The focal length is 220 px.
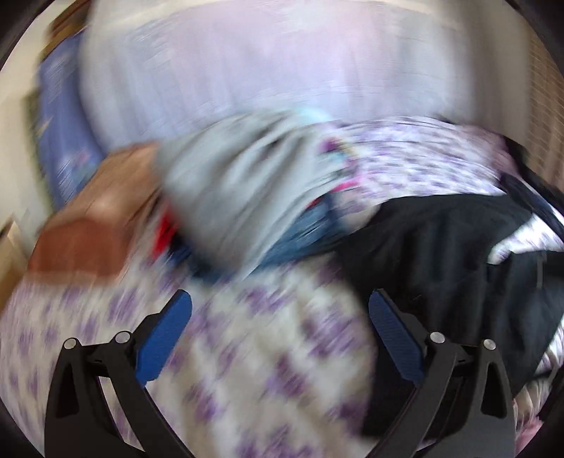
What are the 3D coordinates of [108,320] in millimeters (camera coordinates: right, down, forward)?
(-237, 122, 210)

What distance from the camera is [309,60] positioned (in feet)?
1.889

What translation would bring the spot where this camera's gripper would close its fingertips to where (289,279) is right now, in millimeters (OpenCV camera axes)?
(11, 25, 141)

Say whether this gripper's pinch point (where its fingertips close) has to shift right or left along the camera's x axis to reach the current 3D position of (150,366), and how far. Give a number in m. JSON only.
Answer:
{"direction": "left", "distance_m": 0.048}

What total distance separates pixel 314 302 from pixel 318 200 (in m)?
0.135

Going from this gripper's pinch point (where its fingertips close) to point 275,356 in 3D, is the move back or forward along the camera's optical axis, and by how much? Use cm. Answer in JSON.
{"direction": "forward", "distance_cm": 5.6}

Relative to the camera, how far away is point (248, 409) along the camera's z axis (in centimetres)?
14.2

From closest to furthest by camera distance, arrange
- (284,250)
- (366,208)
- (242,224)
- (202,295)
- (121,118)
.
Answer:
(242,224)
(202,295)
(284,250)
(366,208)
(121,118)

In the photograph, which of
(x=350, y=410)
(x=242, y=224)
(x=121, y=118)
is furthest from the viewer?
(x=121, y=118)

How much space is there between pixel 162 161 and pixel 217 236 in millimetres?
147

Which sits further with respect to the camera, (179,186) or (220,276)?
(220,276)

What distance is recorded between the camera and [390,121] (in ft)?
2.185

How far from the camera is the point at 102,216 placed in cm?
30.3

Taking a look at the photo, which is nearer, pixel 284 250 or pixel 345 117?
pixel 284 250

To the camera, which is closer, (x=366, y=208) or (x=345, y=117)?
(x=366, y=208)

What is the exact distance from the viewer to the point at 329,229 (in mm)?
304

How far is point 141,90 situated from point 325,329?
0.903 metres

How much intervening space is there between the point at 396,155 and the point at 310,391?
2.318 ft

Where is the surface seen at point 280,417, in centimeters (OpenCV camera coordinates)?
(0.0, 15.7, 13.5)

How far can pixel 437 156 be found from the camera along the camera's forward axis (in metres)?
0.603

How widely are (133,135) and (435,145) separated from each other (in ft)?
3.839

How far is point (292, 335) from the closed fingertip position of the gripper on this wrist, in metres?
0.103

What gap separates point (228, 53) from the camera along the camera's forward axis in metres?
0.533

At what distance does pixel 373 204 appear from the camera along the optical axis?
1.246 feet

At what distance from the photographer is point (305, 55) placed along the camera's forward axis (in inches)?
22.17

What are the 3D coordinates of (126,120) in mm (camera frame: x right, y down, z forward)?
(-599, -436, 605)

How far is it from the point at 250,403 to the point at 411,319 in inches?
6.20
